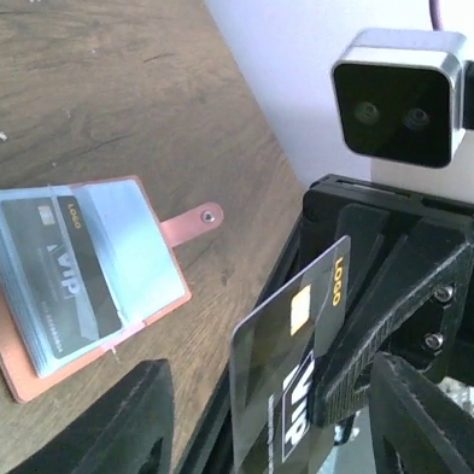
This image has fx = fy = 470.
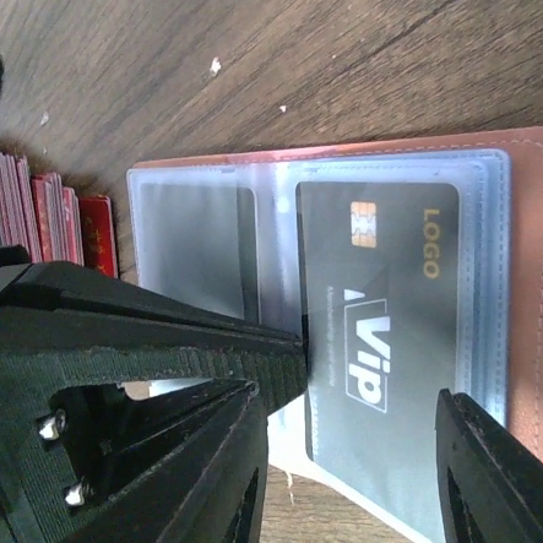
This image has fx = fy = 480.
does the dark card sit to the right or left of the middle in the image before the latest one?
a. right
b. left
b

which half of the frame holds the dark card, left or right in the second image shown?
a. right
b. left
a

